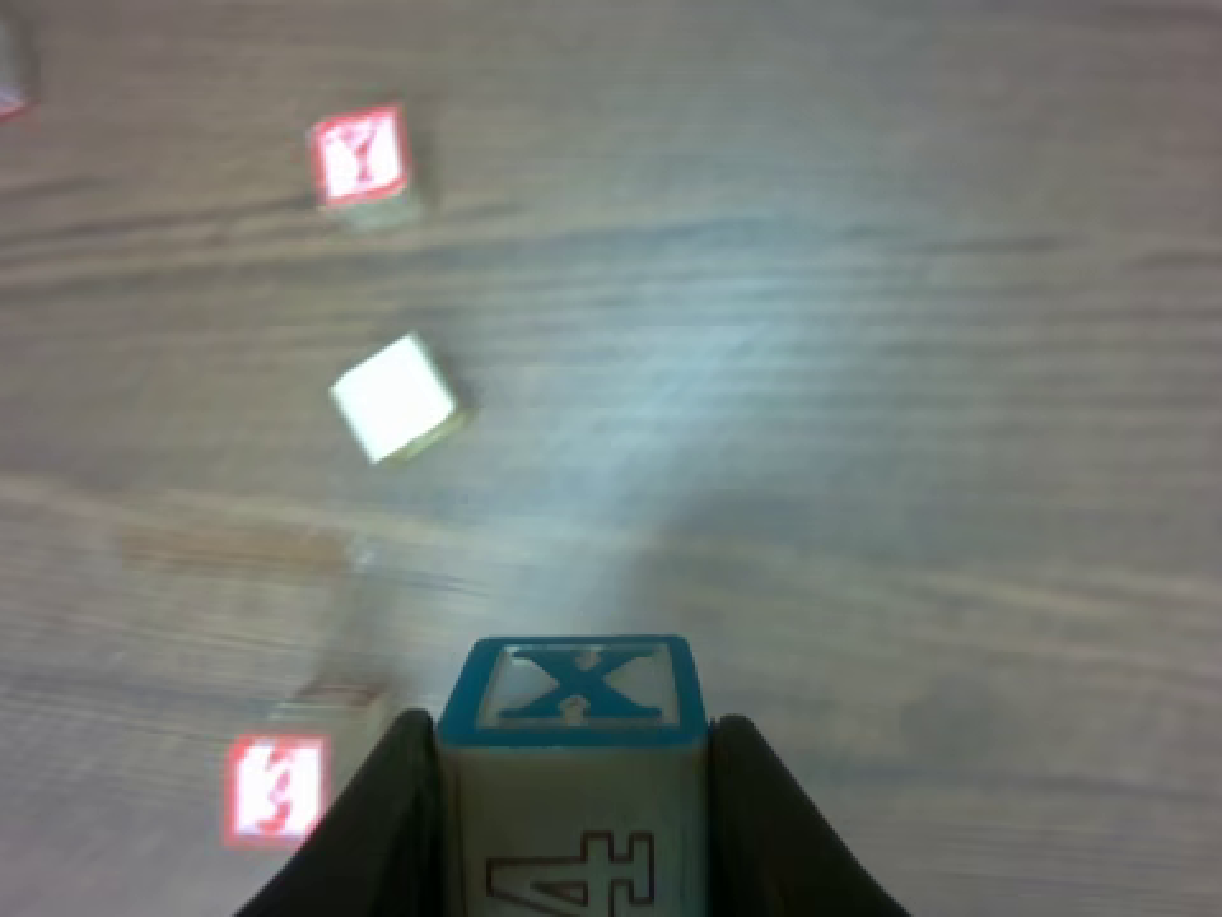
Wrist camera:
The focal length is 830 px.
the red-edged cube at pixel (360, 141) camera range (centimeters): 28
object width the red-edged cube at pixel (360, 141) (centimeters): 3
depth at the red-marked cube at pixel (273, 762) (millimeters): 247
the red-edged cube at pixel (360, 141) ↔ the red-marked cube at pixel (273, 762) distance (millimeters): 203
